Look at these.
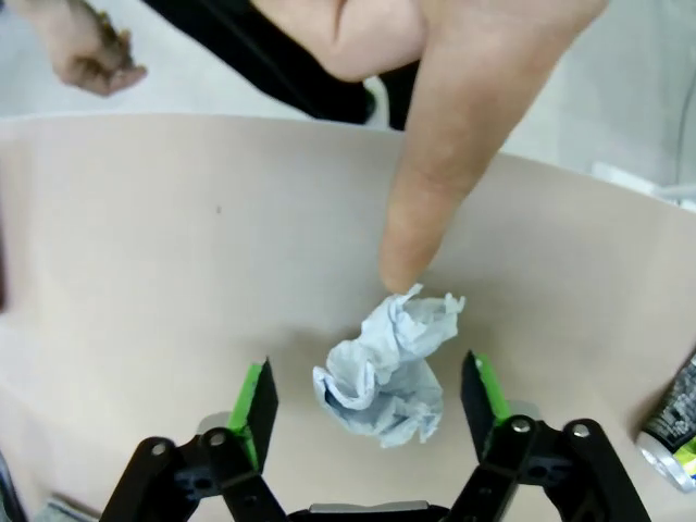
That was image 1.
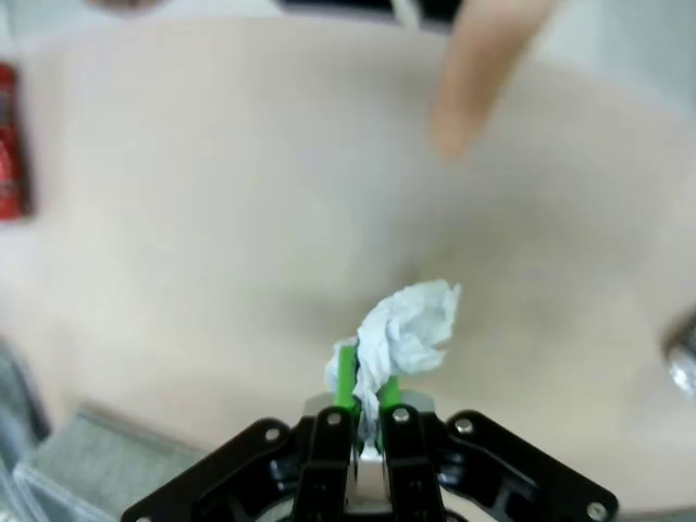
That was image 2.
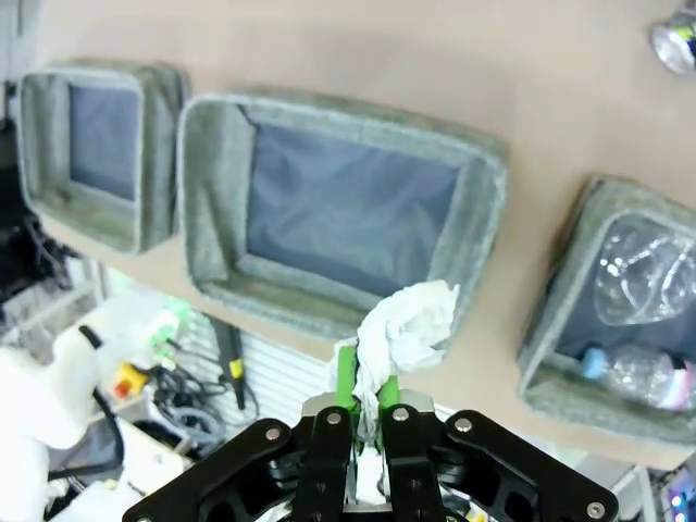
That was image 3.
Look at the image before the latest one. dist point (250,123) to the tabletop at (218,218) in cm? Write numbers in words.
Five centimetres
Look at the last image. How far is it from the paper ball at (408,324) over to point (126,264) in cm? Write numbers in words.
Fifty-seven centimetres
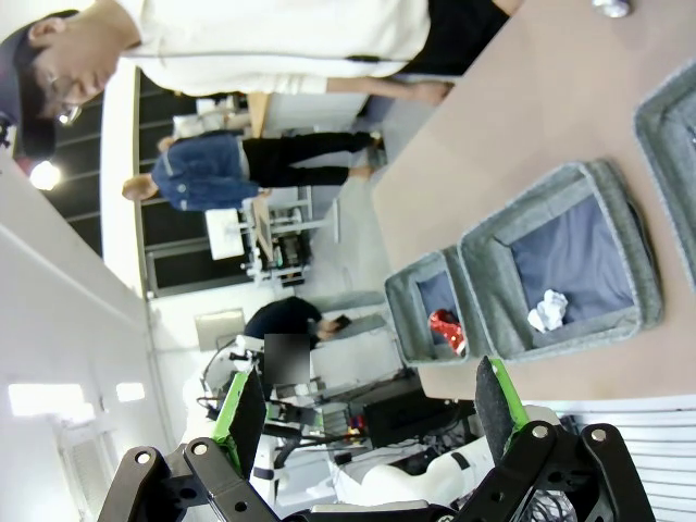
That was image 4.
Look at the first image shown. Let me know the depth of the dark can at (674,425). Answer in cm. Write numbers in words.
Fourteen centimetres
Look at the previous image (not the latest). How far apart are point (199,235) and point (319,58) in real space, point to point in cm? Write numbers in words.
Twenty-two centimetres
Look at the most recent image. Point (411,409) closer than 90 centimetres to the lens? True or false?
False
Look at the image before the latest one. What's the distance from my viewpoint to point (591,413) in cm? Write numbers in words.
Thirty-four centimetres
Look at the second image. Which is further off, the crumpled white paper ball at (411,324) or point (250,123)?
Point (250,123)
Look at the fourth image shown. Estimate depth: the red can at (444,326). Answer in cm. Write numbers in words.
Eighty centimetres
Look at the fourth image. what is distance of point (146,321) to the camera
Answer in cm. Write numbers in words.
Five hundred fifty-nine centimetres
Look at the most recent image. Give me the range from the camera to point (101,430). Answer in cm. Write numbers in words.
Two hundred seventy-one centimetres
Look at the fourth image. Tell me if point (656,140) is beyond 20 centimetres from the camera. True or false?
True
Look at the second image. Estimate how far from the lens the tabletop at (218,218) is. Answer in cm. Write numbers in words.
Twenty centimetres
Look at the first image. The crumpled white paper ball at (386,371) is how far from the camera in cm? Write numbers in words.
Fourteen centimetres
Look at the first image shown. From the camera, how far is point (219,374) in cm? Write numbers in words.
Nineteen centimetres
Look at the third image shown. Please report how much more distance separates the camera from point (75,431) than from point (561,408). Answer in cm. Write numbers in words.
Fifteen centimetres
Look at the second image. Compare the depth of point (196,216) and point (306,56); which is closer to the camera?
Point (306,56)
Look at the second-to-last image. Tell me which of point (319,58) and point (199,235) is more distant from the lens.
Point (199,235)
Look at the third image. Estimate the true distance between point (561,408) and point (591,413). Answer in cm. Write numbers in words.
Four centimetres
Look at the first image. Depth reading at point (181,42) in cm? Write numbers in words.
One hundred six centimetres
